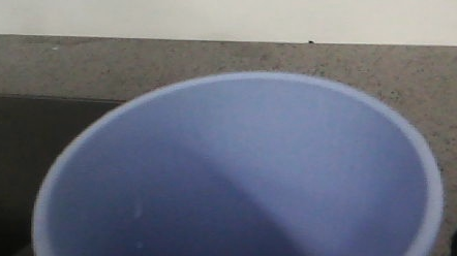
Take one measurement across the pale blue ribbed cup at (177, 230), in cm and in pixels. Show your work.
Physical span ≈ 7.5 cm
Edges: (33, 230), (437, 230)
Span in pixels = 437 - 33 = 404 px
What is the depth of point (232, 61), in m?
0.377
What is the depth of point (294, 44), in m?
0.395
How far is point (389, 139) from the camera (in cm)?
11.7
